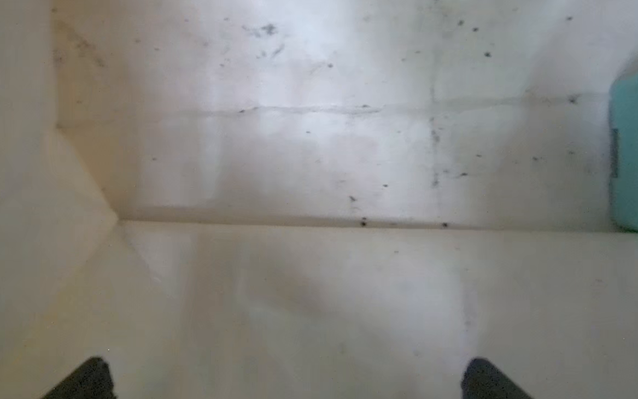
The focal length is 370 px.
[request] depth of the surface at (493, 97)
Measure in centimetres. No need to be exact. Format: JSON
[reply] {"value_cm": 20}
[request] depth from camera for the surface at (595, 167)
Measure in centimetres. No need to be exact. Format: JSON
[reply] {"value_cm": 19}
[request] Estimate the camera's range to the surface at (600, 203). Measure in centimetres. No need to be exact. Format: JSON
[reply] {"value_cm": 19}
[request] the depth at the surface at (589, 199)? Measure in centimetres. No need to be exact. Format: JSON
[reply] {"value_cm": 19}
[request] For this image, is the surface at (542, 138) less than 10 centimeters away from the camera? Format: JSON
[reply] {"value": false}
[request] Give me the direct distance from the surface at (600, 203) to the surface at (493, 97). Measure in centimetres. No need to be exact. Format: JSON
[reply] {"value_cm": 7}
